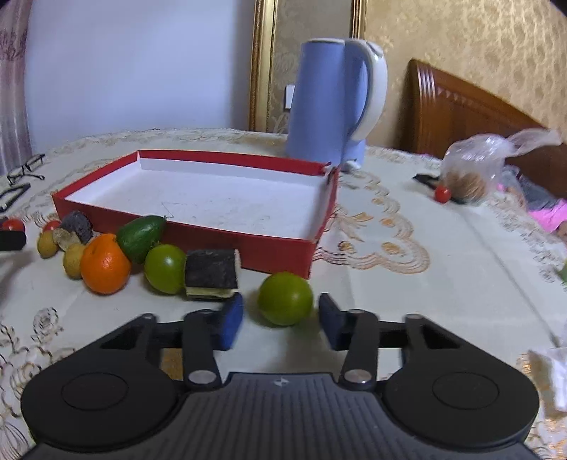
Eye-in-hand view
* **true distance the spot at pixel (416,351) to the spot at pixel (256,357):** 4in
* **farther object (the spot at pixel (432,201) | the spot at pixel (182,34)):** the spot at pixel (182,34)
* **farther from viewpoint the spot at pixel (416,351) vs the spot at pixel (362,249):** the spot at pixel (362,249)
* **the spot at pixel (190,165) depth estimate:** 14in
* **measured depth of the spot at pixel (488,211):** 14in
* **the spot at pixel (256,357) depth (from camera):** 5in
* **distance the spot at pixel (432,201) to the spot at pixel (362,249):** 8in
